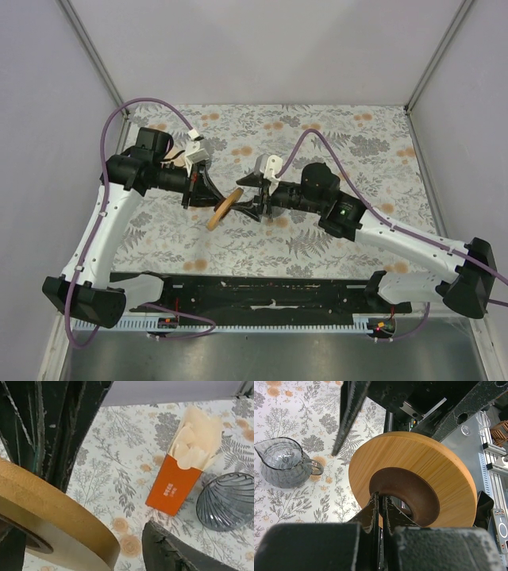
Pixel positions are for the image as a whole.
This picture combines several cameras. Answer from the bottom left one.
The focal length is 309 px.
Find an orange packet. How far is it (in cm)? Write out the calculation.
Position in the image: (170, 485)
Edge pixels: (156, 479), (188, 494)
Span in pixels = √((188 - 156)² + (494 - 479)²) = 35 px
True span ≈ 5.4 cm
Depth = focal length · true span / span in pixels = 309 · 5.4 / 35 = 47.7 cm
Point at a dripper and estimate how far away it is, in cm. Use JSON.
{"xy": [229, 500], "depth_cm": 53.7}
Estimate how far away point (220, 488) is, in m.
0.526
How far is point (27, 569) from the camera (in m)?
0.456
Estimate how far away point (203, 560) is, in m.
0.095
